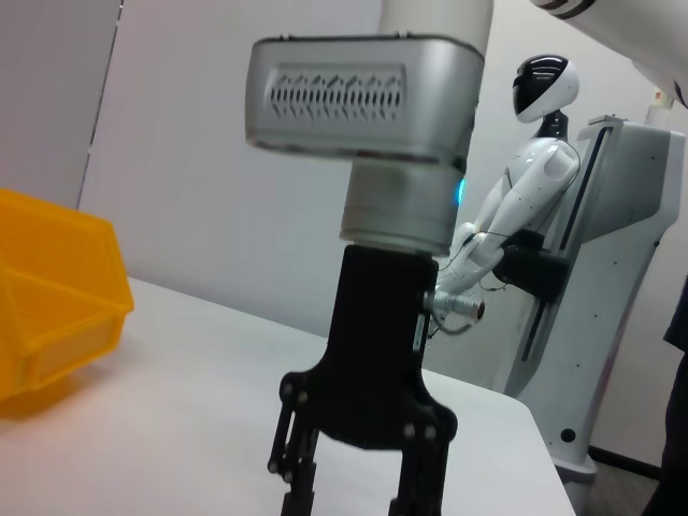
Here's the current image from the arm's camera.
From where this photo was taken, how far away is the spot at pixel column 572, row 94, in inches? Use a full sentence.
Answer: The distance from the camera to the spot at pixel column 572, row 94 is 77.0 inches.
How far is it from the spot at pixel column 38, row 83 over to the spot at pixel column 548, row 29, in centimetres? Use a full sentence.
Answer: The Euclidean distance from the spot at pixel column 38, row 83 to the spot at pixel column 548, row 29 measures 219.8 centimetres.
